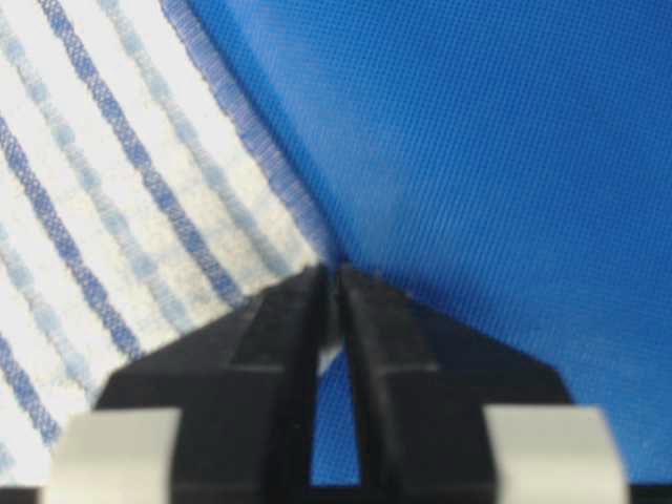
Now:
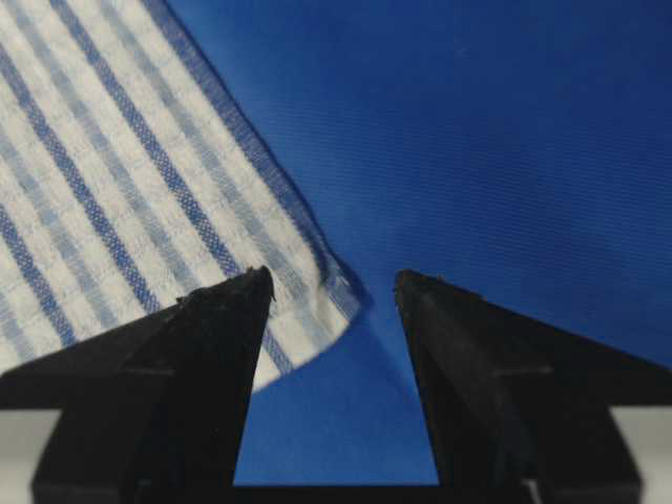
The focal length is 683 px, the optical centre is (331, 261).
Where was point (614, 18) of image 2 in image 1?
out of view
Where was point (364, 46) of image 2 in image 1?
out of view
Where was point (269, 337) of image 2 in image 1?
hidden
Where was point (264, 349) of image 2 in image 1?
hidden
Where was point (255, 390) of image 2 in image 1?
hidden
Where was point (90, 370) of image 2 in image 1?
on the gripper
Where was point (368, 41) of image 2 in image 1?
out of view
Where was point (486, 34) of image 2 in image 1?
out of view
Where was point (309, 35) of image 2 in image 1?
out of view
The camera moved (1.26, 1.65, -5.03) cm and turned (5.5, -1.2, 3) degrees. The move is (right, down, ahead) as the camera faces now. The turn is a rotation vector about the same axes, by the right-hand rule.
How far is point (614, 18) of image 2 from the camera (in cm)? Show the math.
In image 1: out of view, so can't triangulate
Depth ≈ 22.7 cm
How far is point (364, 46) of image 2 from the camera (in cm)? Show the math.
In image 1: out of view, so can't triangulate
Depth ≈ 22.6 cm
